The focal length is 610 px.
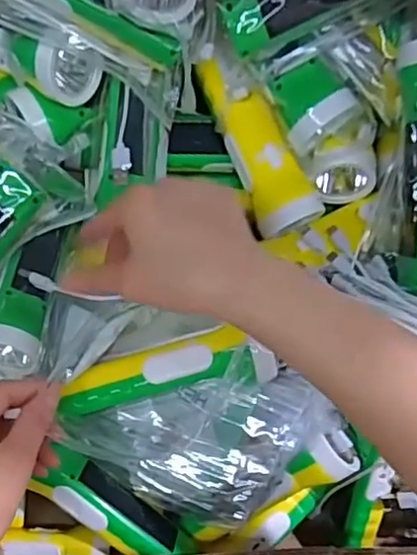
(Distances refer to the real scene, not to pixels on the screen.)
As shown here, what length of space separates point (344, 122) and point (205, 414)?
0.247 metres

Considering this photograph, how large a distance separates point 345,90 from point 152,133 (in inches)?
5.54

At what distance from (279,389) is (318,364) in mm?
122

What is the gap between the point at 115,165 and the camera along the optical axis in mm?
474

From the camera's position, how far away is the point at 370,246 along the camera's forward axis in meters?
0.511

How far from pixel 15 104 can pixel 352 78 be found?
24.9 cm

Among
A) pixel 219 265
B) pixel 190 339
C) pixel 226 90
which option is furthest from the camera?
pixel 226 90

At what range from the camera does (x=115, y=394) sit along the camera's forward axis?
0.414 meters

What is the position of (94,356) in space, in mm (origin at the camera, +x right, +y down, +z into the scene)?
(-78, 54, 404)

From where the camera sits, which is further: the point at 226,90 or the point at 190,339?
the point at 226,90

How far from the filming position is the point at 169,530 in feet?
1.487

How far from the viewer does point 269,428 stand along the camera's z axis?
0.434 metres

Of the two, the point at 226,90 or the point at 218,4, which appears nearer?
the point at 218,4

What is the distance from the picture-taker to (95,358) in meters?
0.403

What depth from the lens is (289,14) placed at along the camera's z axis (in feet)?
1.456

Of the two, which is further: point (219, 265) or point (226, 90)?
point (226, 90)

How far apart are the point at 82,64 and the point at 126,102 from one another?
0.135 feet

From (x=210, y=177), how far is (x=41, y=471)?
0.957ft

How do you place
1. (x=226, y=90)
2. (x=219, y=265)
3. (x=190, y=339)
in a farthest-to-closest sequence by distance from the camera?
(x=226, y=90) → (x=190, y=339) → (x=219, y=265)

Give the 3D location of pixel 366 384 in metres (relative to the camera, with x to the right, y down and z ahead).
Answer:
(0.080, 0.056, 0.312)

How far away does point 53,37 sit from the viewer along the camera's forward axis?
0.446m

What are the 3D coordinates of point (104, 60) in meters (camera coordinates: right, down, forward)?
(-0.078, -0.153, 0.479)

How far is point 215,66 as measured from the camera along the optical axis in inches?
19.85
